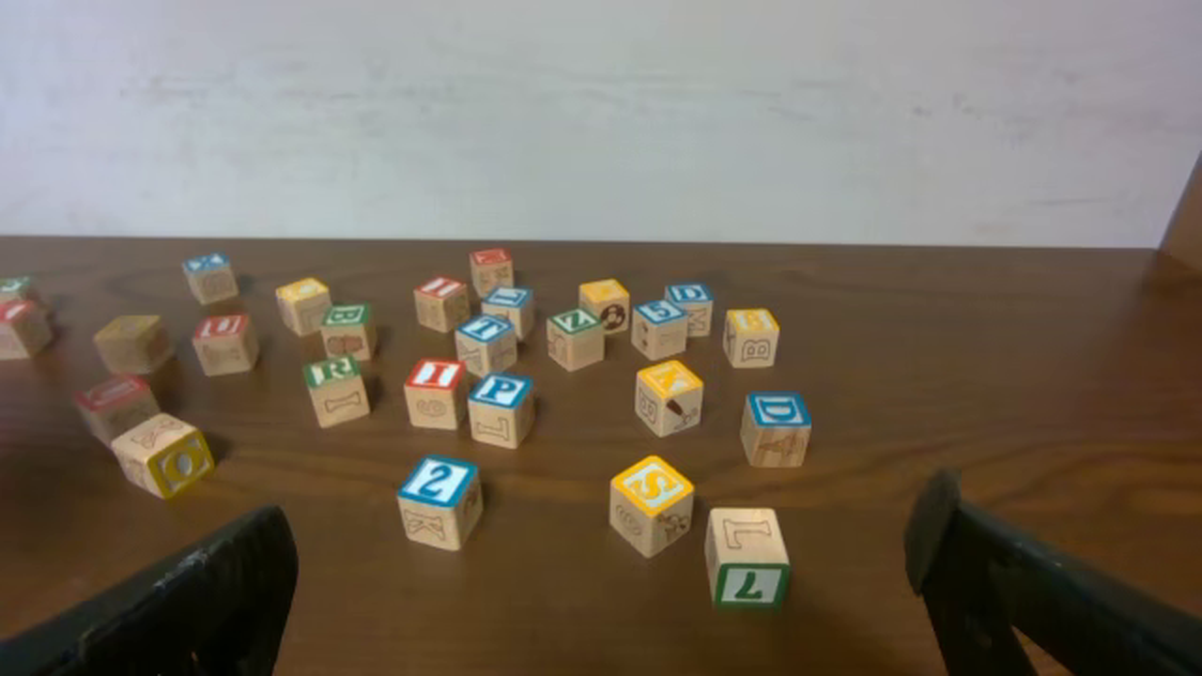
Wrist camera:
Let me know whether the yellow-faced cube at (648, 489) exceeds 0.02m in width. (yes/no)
Yes.
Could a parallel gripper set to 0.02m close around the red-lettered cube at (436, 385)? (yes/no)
No.
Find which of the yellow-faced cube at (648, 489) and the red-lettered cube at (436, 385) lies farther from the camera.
red-lettered cube
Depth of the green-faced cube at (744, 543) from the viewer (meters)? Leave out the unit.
0.259
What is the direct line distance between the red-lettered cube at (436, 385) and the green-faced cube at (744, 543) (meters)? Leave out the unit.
0.191
